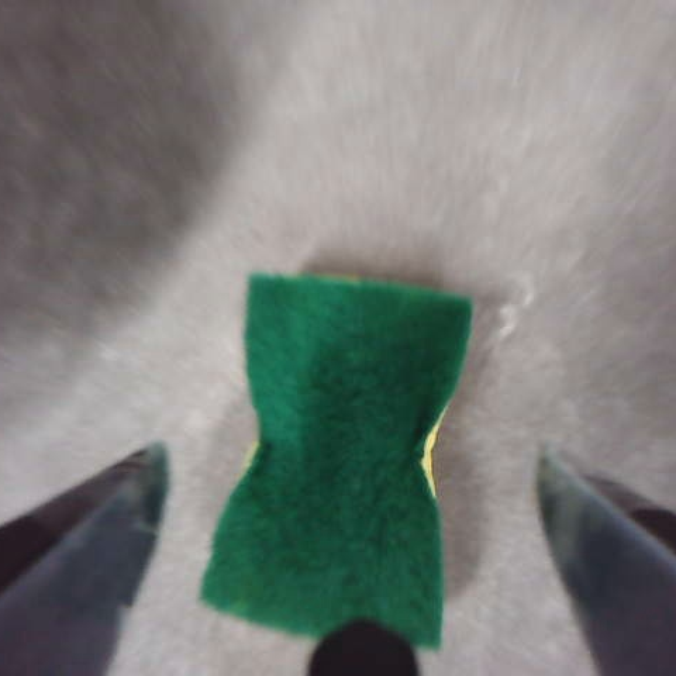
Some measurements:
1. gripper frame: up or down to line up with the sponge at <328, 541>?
Go down.
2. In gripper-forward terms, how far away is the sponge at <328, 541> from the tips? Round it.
Estimated 4 centimeters.
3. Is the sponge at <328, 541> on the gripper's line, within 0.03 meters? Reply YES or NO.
NO
